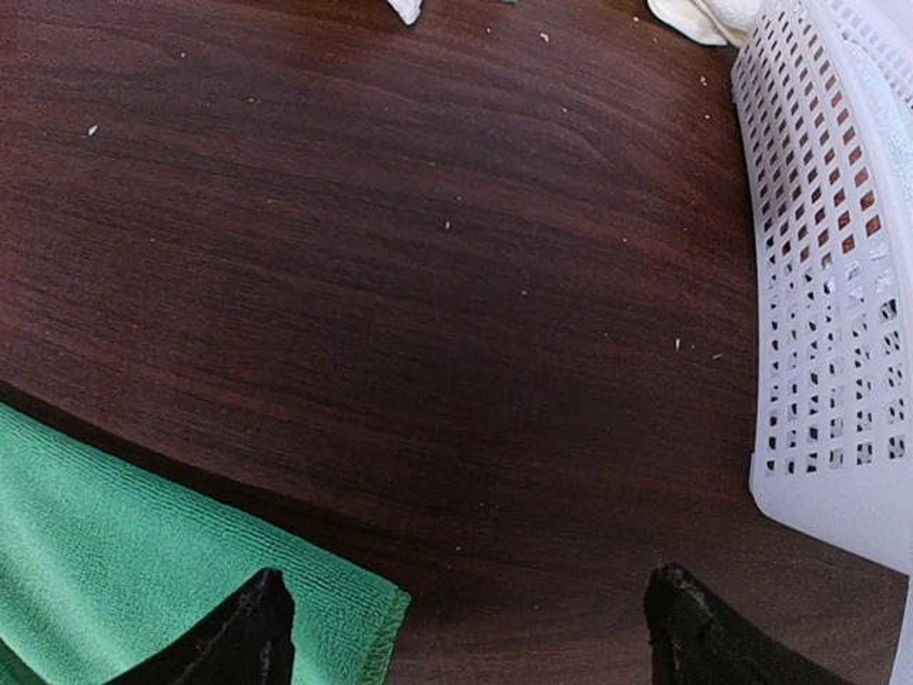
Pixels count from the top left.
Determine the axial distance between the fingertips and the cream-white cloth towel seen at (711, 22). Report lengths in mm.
253
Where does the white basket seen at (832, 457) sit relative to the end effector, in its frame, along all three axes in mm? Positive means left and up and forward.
[-122, 0, 38]
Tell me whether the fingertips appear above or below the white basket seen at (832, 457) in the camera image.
below
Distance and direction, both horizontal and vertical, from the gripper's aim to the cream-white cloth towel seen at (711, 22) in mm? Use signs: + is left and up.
[-165, 184]
